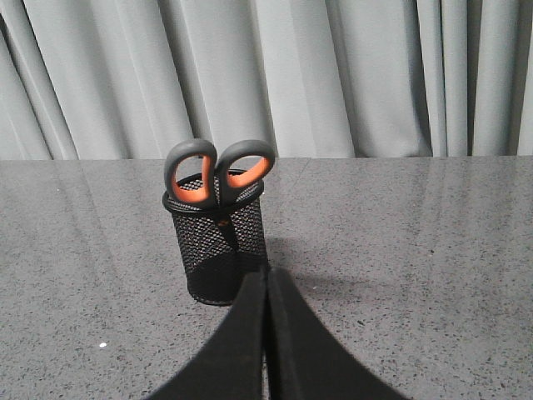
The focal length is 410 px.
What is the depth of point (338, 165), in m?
0.63
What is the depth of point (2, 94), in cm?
80.6
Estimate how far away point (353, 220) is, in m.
0.47
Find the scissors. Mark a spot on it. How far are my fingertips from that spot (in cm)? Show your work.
Where the fingertips would meet: pixel (271, 302), depth ≈ 11.7 cm
Scissors: pixel (231, 183), depth ≈ 31.0 cm
Forward = object depth - fingertip depth = 31.0 - 11.7 = 19.3 cm
Right of the fingertips ≈ -2.9 cm
Down from the fingertips ≈ -3.8 cm
Distance = √(forward² + right² + down²) = √(19.3² + (-2.9)² + (-3.8)²) = 19.9 cm
